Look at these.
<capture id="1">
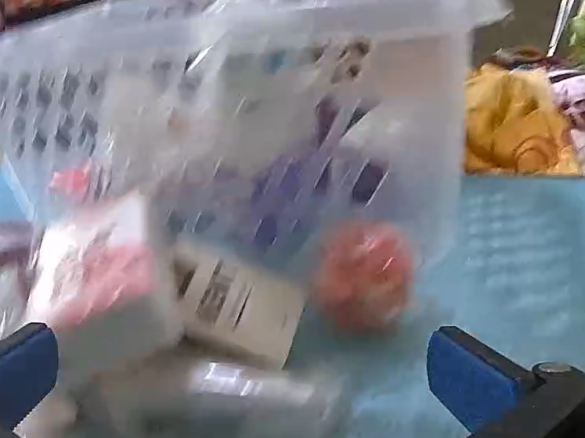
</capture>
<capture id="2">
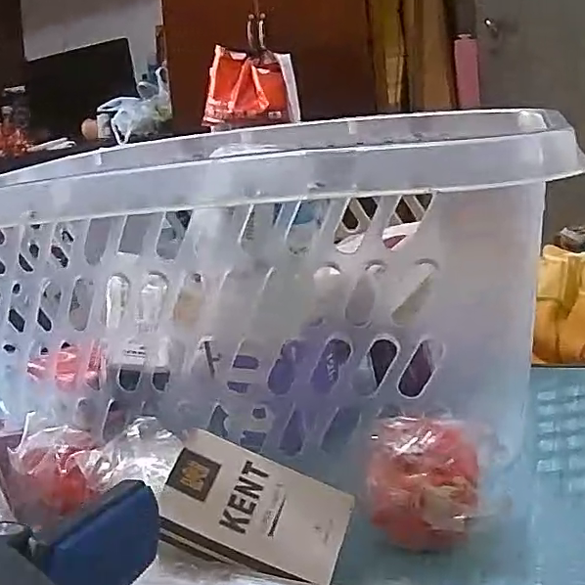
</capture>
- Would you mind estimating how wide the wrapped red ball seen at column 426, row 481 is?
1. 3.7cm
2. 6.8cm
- 1
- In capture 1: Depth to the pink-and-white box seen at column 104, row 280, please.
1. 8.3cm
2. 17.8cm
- 2
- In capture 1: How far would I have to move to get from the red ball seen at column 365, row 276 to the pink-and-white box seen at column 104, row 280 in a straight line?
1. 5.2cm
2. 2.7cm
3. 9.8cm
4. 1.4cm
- 3
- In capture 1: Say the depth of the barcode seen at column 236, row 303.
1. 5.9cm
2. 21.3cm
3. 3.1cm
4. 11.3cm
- 2
